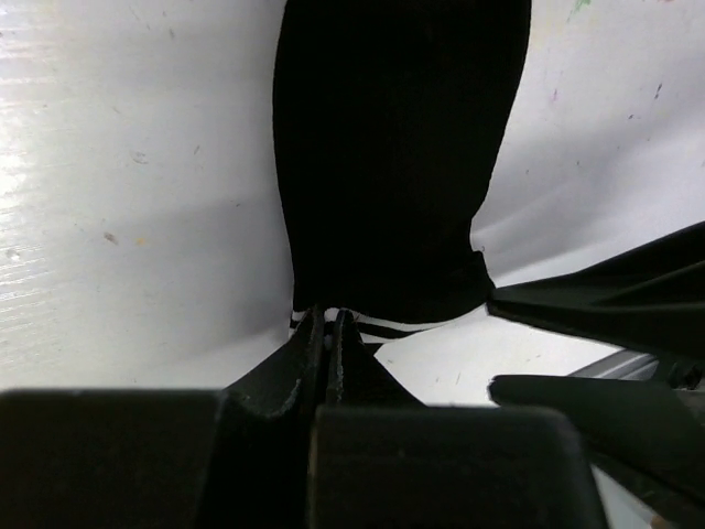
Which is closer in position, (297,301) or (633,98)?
(297,301)

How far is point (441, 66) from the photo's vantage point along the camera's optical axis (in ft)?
0.438

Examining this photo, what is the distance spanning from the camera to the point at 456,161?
15.5 cm

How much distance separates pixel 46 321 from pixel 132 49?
7.9cm

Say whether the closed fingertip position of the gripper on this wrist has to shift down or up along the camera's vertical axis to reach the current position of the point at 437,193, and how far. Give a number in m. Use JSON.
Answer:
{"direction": "up", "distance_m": 0.045}

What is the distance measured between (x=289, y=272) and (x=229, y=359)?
0.040 m

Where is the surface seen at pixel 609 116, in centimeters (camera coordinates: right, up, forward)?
(10.9, 6.4, 18.0)

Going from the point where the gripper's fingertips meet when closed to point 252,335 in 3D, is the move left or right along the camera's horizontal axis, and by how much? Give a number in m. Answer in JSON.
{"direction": "left", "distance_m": 0.030}

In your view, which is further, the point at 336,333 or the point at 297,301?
the point at 297,301

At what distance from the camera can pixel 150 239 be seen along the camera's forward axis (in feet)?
0.405

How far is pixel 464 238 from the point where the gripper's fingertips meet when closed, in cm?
6.5

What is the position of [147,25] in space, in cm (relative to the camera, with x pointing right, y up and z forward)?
(-4.7, 5.6, 9.8)

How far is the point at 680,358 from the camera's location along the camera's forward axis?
0.331 ft

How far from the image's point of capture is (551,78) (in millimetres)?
157

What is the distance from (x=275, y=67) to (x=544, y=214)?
0.137m

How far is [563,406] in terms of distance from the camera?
14.4 centimetres

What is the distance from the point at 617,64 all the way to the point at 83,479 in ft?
0.682

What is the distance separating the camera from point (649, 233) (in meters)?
0.241

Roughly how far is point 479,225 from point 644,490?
0.104 meters

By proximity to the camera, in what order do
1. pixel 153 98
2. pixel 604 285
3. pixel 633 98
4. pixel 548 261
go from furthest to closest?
pixel 548 261 > pixel 633 98 > pixel 604 285 > pixel 153 98

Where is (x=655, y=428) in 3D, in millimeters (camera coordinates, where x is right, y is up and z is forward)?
(92, -48, 128)

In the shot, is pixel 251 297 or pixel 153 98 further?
pixel 251 297

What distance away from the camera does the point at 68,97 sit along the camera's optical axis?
3.89 inches

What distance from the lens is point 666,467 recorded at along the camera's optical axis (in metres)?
0.114

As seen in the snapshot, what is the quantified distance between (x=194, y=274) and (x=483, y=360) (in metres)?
0.161

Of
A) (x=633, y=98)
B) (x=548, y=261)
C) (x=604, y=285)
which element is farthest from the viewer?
(x=548, y=261)

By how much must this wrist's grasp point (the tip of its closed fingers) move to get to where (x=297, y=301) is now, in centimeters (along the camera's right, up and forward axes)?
(-1.3, 0.6, 0.4)
